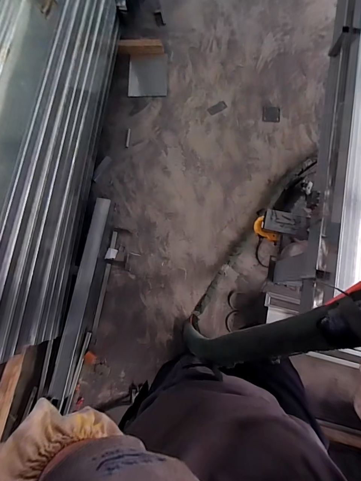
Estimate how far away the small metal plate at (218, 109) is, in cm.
160.5
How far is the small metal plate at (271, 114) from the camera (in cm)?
157.8
